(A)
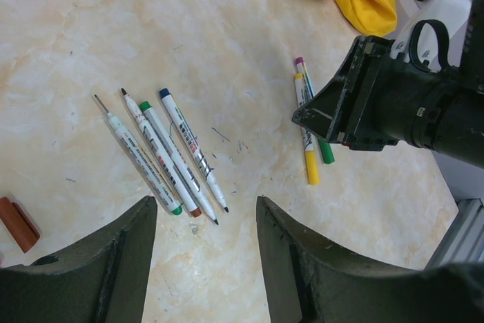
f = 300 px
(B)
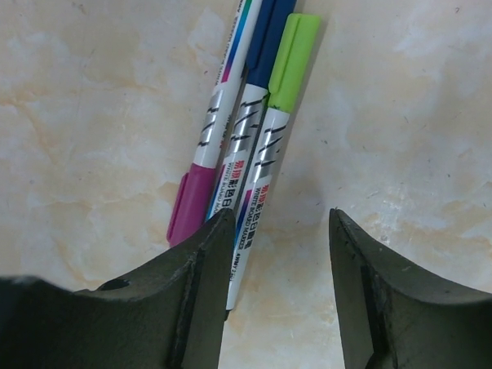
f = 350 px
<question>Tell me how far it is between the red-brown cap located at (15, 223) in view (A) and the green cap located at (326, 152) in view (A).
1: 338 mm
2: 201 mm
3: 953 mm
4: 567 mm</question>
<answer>1</answer>
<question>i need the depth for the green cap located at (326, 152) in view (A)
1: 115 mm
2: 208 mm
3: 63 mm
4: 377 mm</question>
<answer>4</answer>
